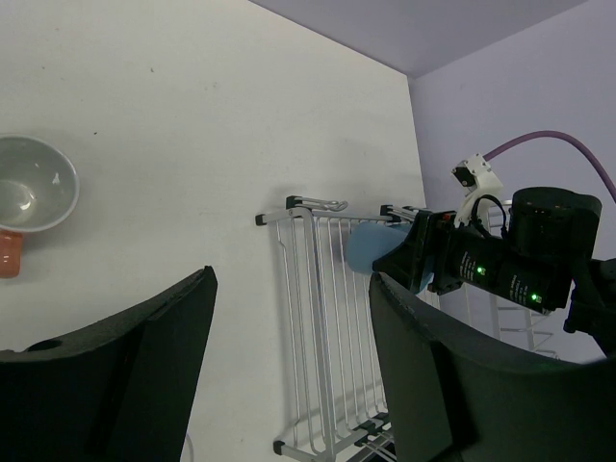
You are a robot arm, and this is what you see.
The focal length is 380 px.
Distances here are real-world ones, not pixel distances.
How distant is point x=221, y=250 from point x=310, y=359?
21.1 centimetres
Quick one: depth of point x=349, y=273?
62.7 centimetres
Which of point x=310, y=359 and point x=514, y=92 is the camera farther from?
Point x=514, y=92
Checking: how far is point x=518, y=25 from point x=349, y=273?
58.2 centimetres
